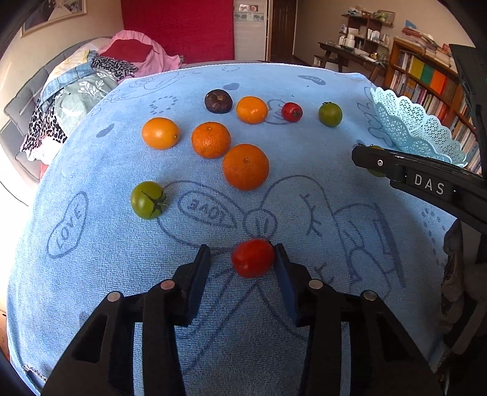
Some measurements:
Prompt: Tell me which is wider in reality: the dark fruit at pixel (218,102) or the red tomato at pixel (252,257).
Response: dark fruit

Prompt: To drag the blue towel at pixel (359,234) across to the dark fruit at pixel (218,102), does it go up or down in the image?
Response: up

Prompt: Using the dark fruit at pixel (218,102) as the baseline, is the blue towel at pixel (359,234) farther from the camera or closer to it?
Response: closer

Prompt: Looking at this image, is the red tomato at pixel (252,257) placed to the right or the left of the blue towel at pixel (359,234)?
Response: left

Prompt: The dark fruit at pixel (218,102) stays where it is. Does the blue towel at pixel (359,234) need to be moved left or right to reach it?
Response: left

